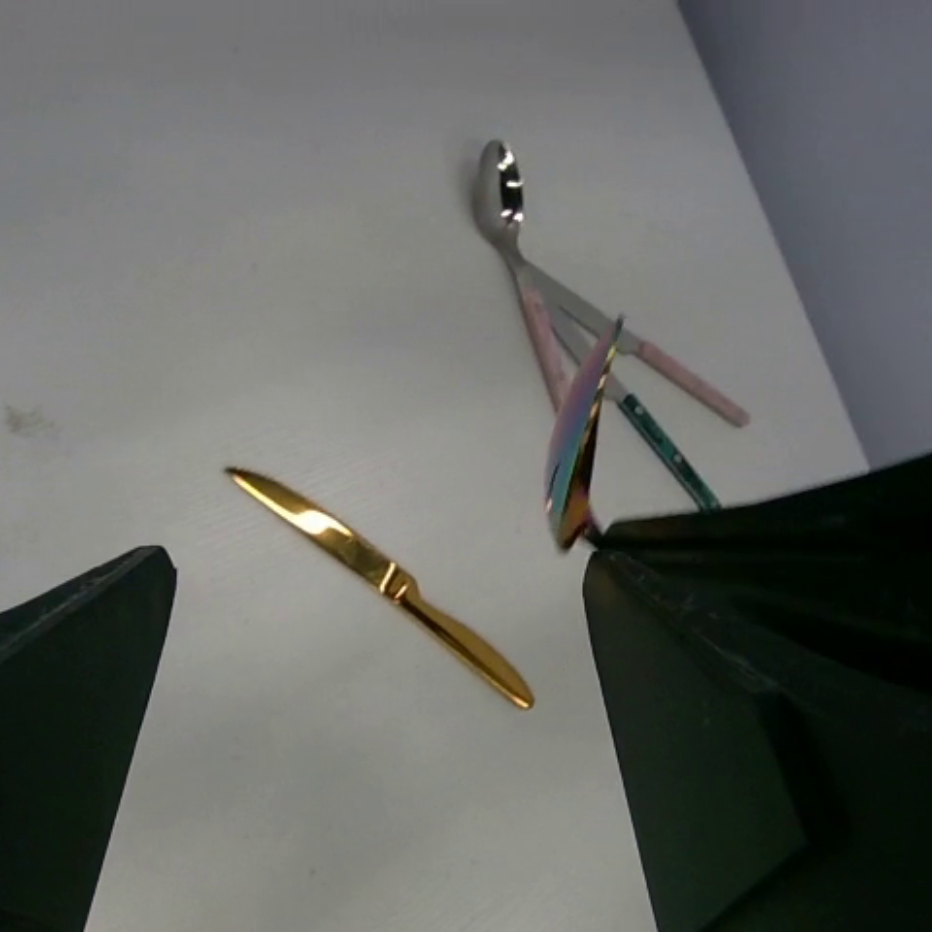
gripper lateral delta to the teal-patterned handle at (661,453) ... 18.0 centimetres right.
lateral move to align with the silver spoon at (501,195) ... 6.3 centimetres right.
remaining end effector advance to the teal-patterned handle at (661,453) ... 26.5 centimetres.
